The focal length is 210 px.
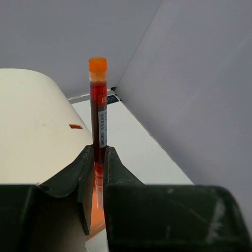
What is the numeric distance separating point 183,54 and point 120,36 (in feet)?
0.60

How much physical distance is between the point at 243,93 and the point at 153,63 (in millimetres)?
264

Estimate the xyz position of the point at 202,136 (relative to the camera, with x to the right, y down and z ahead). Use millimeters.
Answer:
(217, 31, 608)

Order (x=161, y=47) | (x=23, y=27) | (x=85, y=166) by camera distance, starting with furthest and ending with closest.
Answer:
1. (x=161, y=47)
2. (x=23, y=27)
3. (x=85, y=166)

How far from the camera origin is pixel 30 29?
391 mm

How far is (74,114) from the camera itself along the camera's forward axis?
27.3 cm

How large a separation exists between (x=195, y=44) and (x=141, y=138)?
0.30 m

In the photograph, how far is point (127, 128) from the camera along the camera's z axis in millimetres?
649

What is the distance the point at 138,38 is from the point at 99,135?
57.9cm

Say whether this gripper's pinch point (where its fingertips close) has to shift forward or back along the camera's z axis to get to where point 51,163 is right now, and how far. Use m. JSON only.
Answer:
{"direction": "forward", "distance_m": 0.041}

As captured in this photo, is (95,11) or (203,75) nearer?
(95,11)

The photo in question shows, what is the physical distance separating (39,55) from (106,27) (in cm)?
18.4

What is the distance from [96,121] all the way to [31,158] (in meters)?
0.10

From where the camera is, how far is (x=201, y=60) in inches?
21.86

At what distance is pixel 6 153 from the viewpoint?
17.8cm

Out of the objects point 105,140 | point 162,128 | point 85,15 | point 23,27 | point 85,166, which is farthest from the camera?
point 162,128

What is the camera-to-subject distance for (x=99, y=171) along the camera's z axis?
5.91 inches

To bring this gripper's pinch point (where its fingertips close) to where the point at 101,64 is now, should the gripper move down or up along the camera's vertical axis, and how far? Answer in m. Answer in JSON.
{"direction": "up", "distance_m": 0.049}

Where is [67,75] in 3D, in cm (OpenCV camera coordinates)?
(-16.4, -14.0, 55.9)

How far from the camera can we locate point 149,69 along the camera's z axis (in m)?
0.67

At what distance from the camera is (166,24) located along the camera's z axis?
23.23 inches

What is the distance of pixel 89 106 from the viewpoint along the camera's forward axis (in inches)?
25.12

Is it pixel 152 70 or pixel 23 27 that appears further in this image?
pixel 152 70

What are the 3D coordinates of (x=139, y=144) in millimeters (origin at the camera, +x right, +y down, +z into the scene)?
(41, 56, 625)

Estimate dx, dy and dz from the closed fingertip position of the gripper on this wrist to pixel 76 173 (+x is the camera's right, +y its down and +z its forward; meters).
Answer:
(-0.004, 0.003, -0.057)

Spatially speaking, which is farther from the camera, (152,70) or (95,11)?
(152,70)

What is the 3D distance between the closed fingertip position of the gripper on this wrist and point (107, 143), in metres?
0.43
